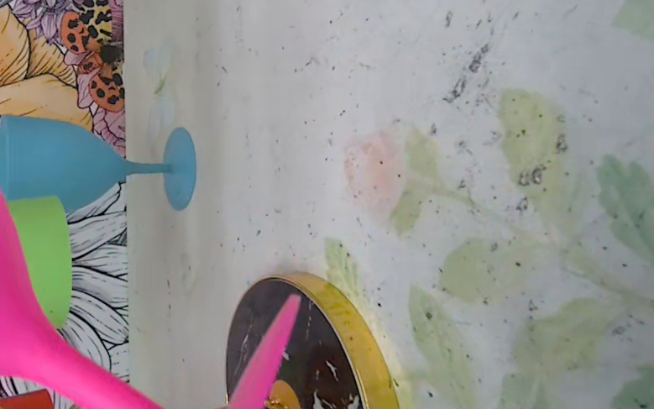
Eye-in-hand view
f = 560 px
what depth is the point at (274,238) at 41.1 centimeters
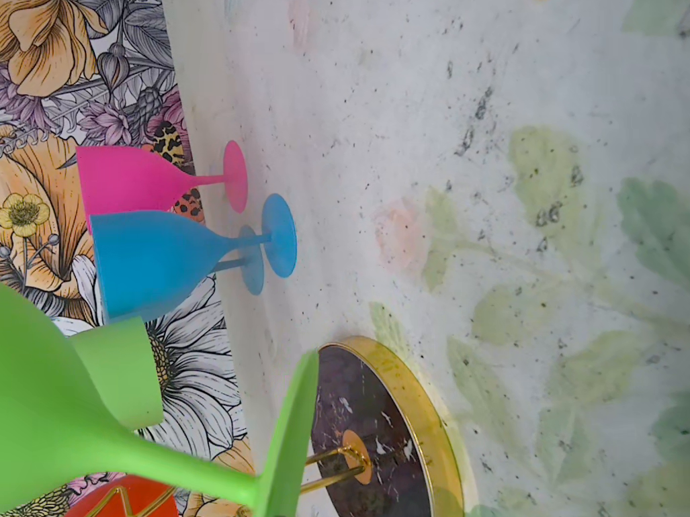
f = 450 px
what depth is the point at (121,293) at 32.4 centimeters
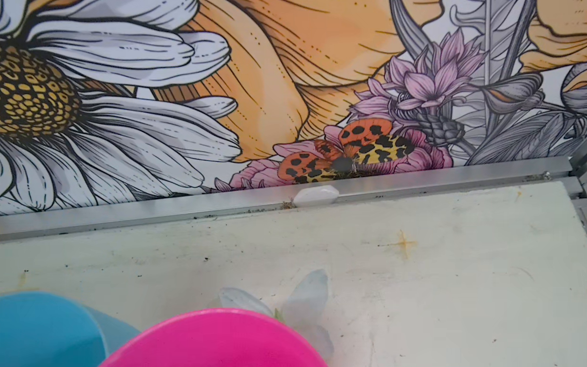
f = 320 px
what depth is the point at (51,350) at 18.2 centimeters
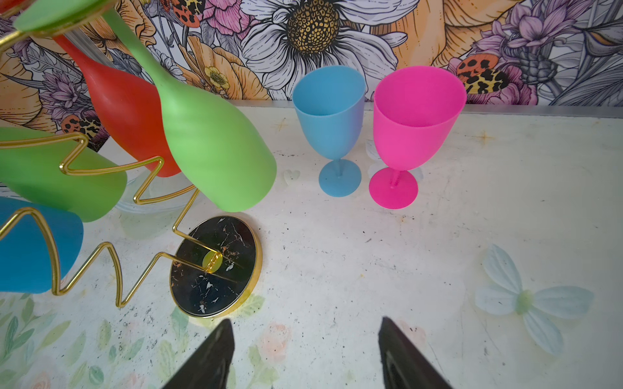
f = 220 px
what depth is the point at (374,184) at 36.8 centimeters
